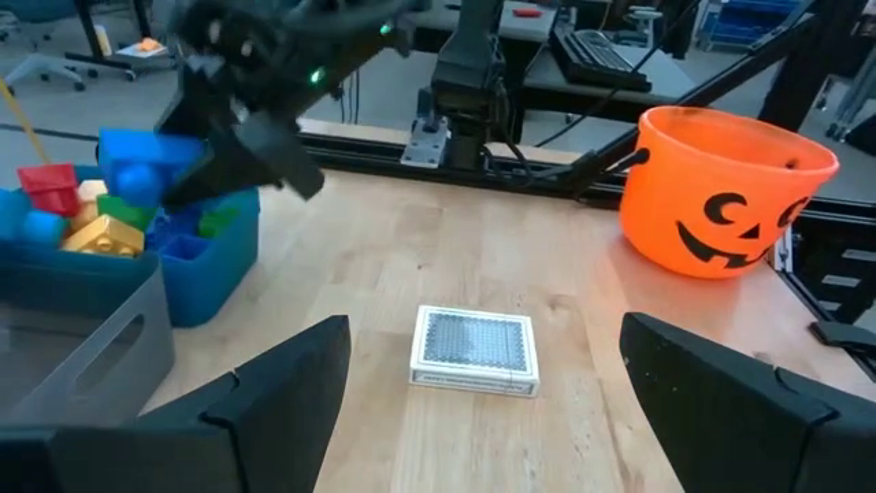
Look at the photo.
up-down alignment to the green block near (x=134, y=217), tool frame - 37 mm down
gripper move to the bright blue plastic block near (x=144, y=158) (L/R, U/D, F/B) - 215 mm to the left, 12 mm up and 208 mm forward
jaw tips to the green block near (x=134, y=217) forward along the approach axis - 234 mm
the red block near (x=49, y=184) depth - 332 mm
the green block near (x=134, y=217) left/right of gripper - left
